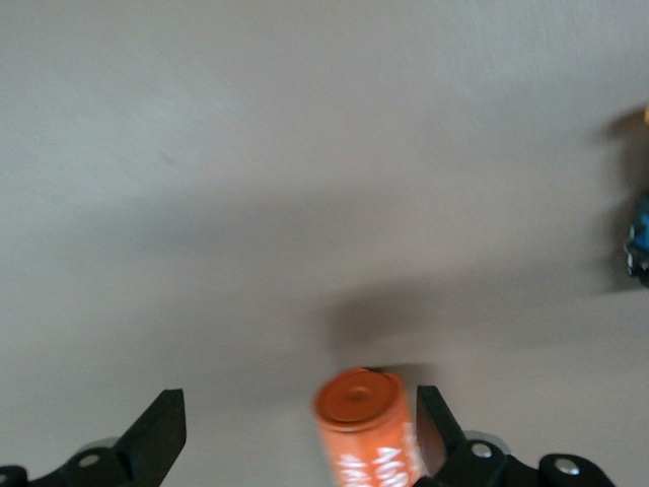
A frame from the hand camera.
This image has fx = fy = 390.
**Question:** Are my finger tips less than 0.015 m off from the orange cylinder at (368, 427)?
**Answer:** no

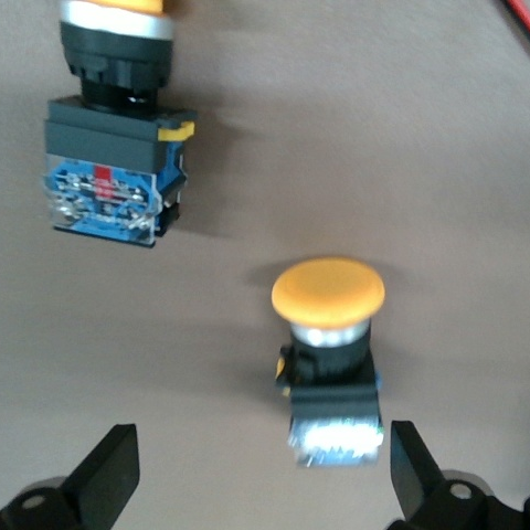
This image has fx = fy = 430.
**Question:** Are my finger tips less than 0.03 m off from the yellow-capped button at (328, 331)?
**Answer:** no

